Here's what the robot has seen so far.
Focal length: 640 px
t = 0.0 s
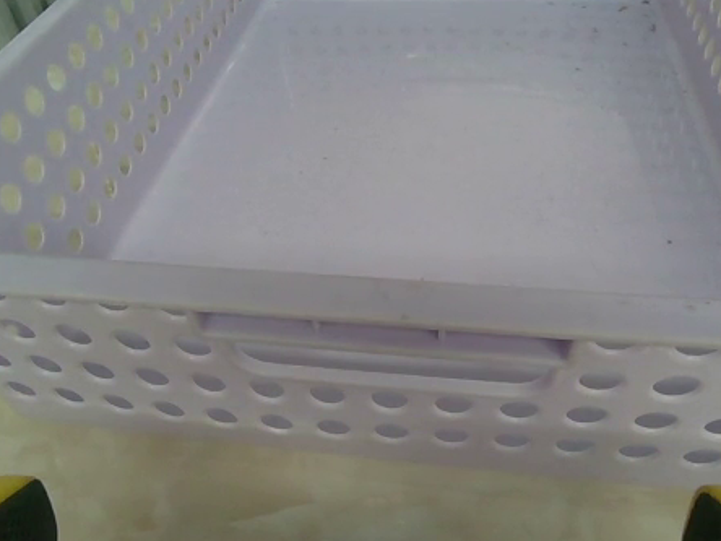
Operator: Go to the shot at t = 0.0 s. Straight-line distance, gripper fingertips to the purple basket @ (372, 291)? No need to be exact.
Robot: 4 cm
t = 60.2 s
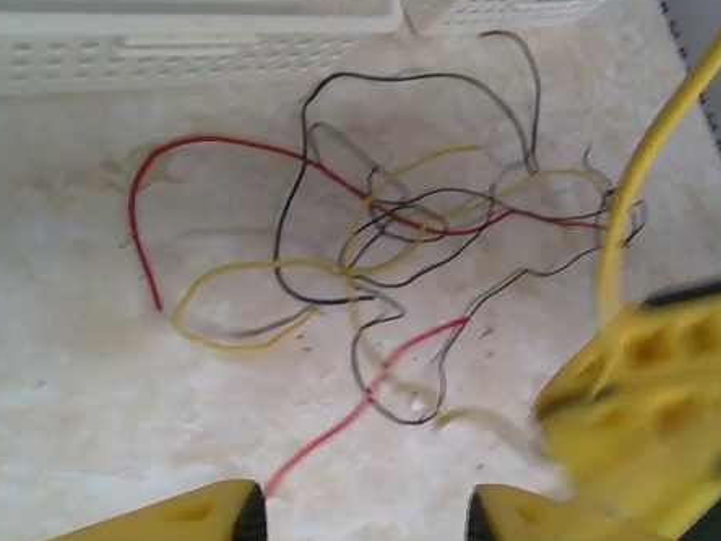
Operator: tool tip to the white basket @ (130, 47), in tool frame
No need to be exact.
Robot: 12 cm to the left, 4 cm up, 26 cm forward
